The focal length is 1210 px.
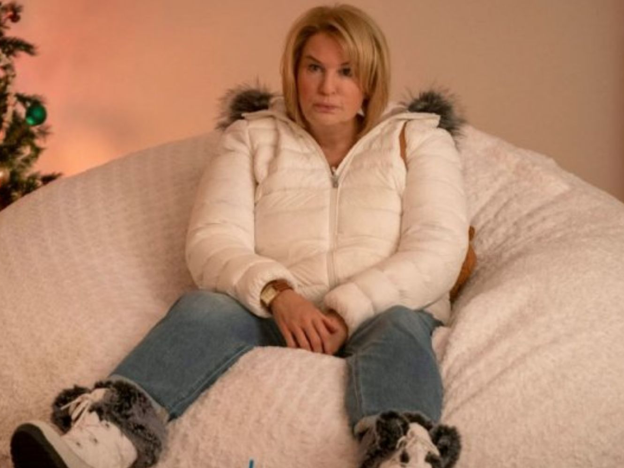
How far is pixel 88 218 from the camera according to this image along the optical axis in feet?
8.27

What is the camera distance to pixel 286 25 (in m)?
3.92

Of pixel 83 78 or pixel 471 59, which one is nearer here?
pixel 471 59

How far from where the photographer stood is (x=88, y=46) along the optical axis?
4290 millimetres

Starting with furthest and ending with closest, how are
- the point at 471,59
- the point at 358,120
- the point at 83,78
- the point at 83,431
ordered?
the point at 83,78
the point at 471,59
the point at 358,120
the point at 83,431

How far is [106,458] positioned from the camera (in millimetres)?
1719

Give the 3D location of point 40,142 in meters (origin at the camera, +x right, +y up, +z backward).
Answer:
(-0.95, 0.32, -4.23)

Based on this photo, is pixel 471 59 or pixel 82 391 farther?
pixel 471 59

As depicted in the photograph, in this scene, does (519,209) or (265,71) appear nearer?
(519,209)

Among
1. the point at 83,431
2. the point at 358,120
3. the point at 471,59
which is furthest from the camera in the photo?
the point at 471,59

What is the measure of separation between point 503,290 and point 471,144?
0.65 meters

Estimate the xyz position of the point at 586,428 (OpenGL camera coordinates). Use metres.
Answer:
(0.41, -0.29, -1.84)

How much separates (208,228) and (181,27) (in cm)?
202

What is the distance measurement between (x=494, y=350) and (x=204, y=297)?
489mm

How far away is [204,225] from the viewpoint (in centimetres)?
225

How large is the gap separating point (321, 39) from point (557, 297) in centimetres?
66

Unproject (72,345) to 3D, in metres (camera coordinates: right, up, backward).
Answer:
(-0.41, -0.19, -2.08)

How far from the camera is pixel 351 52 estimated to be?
2262mm

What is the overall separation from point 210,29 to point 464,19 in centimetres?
89

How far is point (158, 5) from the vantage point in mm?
4152

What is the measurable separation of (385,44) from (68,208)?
2.49ft

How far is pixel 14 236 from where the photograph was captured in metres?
2.45

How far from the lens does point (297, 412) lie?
183 centimetres
